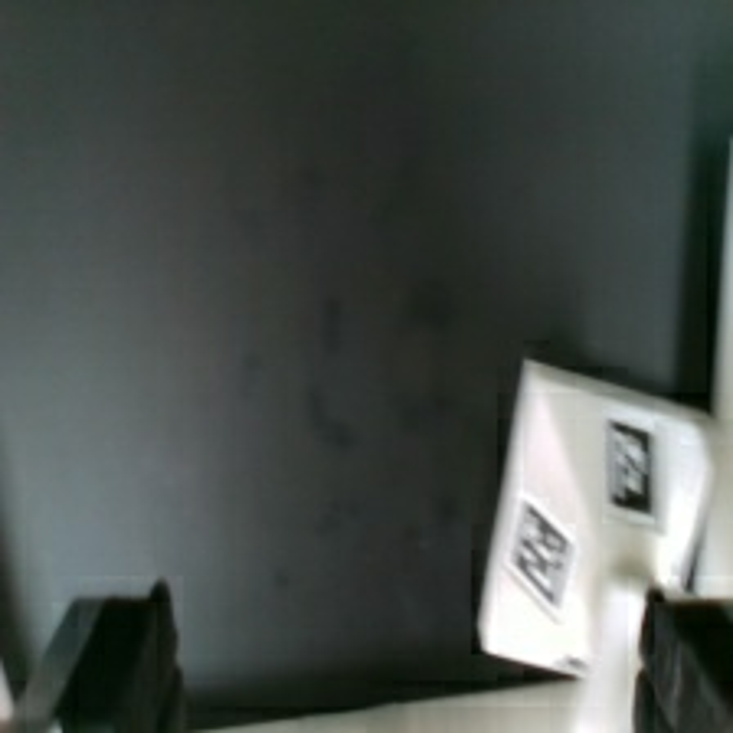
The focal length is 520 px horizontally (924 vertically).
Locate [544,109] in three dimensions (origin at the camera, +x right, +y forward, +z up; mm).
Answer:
(68, 203, 55)

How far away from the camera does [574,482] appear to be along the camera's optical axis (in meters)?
0.226

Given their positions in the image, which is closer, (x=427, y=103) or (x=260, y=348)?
(x=427, y=103)

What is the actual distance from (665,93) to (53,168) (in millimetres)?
241

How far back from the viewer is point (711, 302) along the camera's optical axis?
224mm

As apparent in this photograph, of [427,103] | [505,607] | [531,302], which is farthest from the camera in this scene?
[505,607]

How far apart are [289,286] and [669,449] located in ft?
0.555

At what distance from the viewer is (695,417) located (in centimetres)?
22.9

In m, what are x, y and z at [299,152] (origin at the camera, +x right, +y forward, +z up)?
(-0.029, 0.206, 0.047)

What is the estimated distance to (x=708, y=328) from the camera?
0.743 ft

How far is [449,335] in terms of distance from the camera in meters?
0.225

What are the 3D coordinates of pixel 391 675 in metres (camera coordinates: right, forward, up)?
(0.010, 0.271, -0.093)

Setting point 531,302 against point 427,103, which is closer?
point 427,103

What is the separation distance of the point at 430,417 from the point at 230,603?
0.372 feet

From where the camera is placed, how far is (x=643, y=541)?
8.74 inches

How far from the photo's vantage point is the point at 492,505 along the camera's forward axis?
0.247 metres

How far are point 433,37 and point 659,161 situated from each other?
0.315 feet

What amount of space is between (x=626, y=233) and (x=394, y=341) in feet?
0.327

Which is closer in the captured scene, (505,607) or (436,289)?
(436,289)

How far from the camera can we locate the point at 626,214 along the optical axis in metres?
0.213

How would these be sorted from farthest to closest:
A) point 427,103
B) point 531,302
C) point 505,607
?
point 505,607, point 531,302, point 427,103

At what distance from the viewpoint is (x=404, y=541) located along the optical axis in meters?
0.251

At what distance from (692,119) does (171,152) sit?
205mm
